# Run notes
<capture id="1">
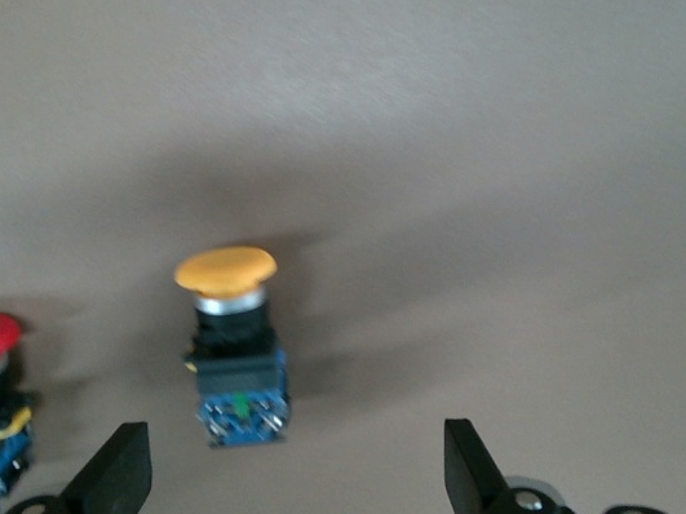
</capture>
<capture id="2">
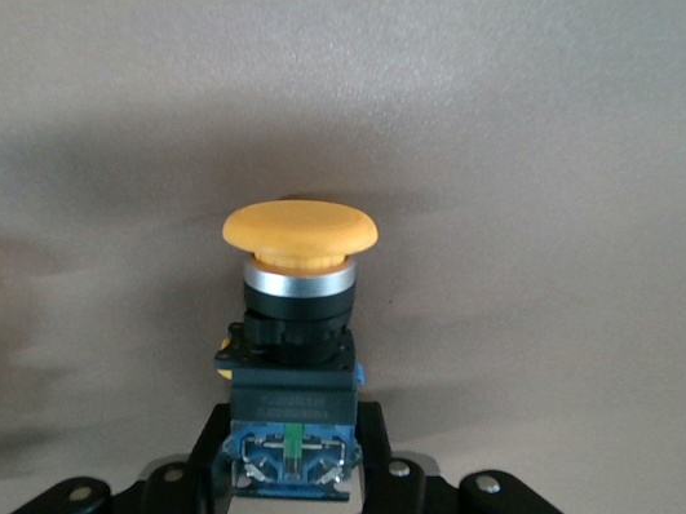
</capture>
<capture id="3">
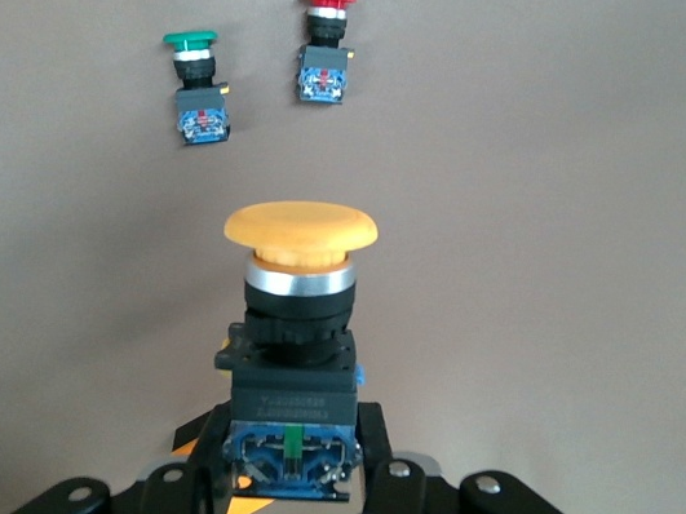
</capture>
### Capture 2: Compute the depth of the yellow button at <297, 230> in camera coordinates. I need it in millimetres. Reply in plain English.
The distance from the camera to the yellow button at <297, 230> is 124 millimeters.

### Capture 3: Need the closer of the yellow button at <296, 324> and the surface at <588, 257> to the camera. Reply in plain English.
When the yellow button at <296, 324> and the surface at <588, 257> are compared by distance to the camera, the closer is the yellow button at <296, 324>.

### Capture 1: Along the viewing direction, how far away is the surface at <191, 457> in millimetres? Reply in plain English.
Seen from the camera, the surface at <191, 457> lies at a depth of 237 millimeters.

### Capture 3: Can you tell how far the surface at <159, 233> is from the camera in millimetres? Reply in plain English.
The range from the camera to the surface at <159, 233> is 411 millimeters.

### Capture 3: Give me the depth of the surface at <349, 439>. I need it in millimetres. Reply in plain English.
The distance from the camera to the surface at <349, 439> comes out to 133 millimeters.

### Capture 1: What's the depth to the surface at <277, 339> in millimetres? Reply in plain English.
The distance between the lens and the surface at <277, 339> is 221 millimeters.

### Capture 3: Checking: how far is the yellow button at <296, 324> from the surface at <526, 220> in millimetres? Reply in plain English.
The real-world distance between the yellow button at <296, 324> and the surface at <526, 220> is approximately 389 millimeters.

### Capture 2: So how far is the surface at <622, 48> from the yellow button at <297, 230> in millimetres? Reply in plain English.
The yellow button at <297, 230> lies at a distance from the surface at <622, 48> of about 105 millimeters.

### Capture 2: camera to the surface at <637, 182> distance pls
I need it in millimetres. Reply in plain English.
The distance from the camera to the surface at <637, 182> comes out to 151 millimeters.

